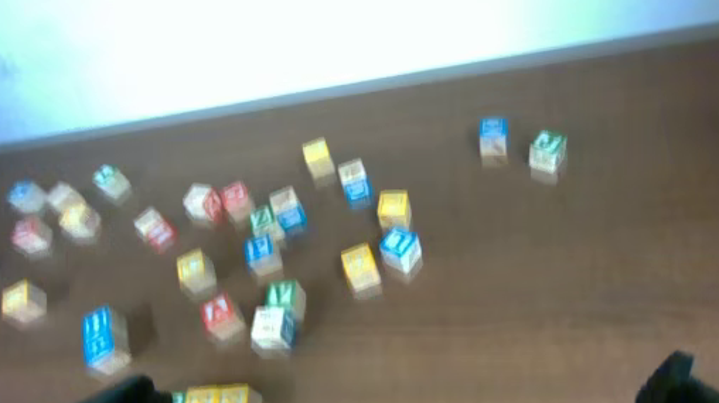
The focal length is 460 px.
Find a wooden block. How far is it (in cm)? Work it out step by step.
Position in the image: (23, 296)
Endpoints: (13, 286), (34, 322)
Apparent size = sqrt((34 - 13)**2 + (322 - 286)**2) = 42 px
True size ~ 4.9 cm
Depth = focal length * true size / apparent size = 460 * 4.9 / 42 = 53.7 cm
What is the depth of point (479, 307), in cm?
44.4
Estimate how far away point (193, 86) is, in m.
0.71
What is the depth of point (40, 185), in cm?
71.7
